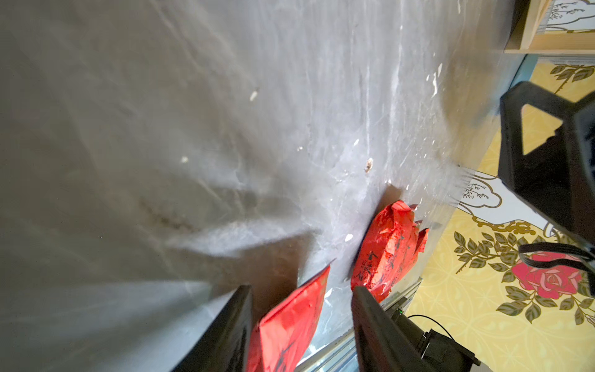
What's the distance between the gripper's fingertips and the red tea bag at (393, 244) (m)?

approx. 0.120 metres

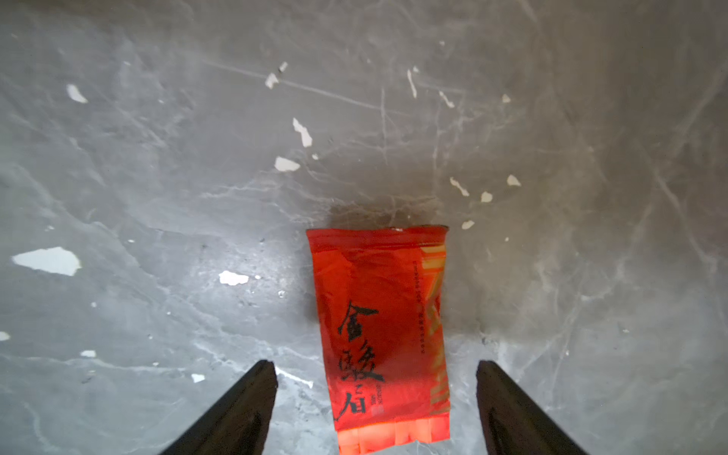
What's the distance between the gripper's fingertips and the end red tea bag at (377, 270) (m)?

approx. 0.036 metres

